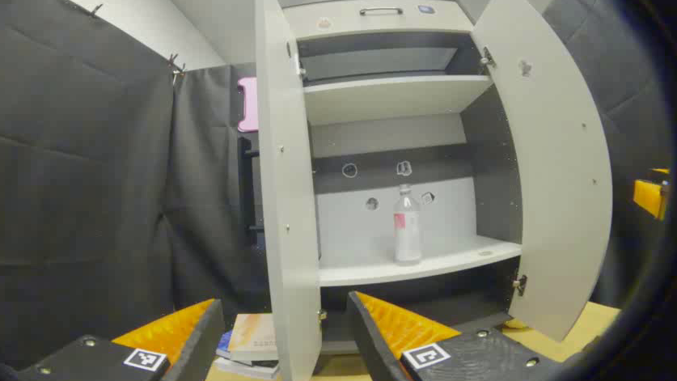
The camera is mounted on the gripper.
the dark bar handle seen at column 380, row 10 distance from viewpoint = 51.1 centimetres
measured depth of the back panel seen at column 358, row 222 = 77.7 centimetres
range to point column 86, row 194 = 50.1 centimetres
